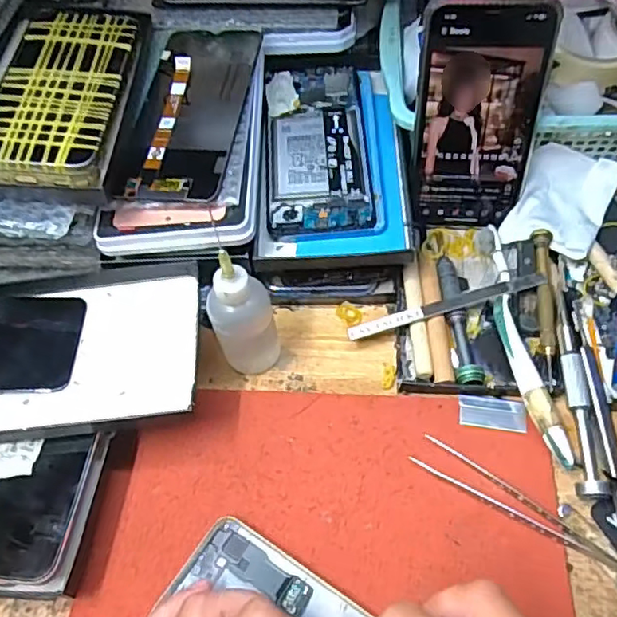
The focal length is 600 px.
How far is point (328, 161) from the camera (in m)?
0.421
